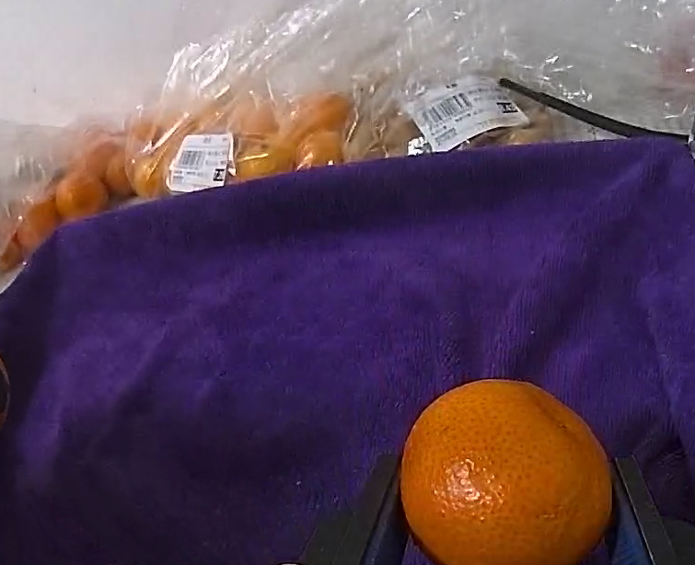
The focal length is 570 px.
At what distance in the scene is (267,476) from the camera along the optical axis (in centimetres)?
17.0

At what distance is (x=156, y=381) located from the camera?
0.728 ft

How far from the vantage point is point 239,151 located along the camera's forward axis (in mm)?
313

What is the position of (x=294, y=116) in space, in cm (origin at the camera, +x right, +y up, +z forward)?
(-3.4, 9.4, 31.5)

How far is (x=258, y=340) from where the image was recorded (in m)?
0.222

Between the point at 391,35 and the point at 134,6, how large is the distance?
0.727ft

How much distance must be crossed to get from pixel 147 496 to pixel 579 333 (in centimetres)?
15.6

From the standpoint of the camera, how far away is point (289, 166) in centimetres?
30.0

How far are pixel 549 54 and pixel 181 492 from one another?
0.852ft

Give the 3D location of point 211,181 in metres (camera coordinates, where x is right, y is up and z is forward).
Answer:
(-0.082, 0.058, 0.324)

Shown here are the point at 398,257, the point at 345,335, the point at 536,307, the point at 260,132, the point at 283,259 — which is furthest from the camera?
the point at 260,132

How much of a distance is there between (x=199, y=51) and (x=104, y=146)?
10.3 cm

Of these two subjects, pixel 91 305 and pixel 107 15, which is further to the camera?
pixel 107 15

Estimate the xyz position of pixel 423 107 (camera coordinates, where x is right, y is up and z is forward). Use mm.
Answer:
(35, 87, 271)

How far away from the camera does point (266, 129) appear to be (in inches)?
12.34

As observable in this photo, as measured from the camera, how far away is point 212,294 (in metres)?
0.256

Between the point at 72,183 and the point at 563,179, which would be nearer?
the point at 563,179

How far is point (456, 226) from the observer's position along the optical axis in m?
0.227

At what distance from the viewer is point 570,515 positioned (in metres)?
0.082

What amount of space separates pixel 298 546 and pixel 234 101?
273 millimetres

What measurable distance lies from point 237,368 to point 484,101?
0.170 m

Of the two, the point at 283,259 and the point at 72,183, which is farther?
the point at 72,183

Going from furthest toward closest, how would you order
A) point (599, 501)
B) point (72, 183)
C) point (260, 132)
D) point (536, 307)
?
point (72, 183), point (260, 132), point (536, 307), point (599, 501)
